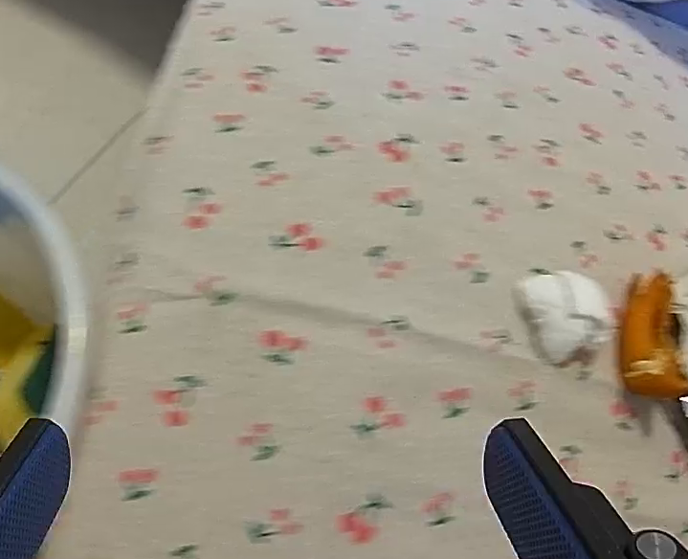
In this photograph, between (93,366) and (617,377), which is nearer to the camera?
(93,366)

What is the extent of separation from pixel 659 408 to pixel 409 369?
128 millimetres

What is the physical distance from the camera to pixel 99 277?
215mm

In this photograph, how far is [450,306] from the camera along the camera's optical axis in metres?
0.23

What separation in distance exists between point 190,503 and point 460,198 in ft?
0.55

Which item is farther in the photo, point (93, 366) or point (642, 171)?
point (642, 171)

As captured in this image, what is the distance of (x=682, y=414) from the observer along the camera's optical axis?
24.4cm

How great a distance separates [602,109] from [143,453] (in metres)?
0.31

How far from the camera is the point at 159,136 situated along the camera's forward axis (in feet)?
0.81

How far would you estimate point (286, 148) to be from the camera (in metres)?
0.25

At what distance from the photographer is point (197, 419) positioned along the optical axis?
0.20 m

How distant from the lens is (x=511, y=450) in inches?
3.68

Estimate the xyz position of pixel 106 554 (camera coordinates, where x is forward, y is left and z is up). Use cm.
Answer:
(16.9, 7.6, -9.2)

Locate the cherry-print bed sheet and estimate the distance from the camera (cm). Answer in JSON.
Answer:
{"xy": [395, 101], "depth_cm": 27.6}

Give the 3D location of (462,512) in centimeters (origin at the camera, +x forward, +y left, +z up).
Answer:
(19.9, -4.4, -8.3)

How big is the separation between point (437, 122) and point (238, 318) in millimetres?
138

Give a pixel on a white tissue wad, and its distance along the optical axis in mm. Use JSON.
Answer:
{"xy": [563, 312], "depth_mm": 227}

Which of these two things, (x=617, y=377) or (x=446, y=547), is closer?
(x=446, y=547)

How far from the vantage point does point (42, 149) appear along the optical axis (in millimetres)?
570
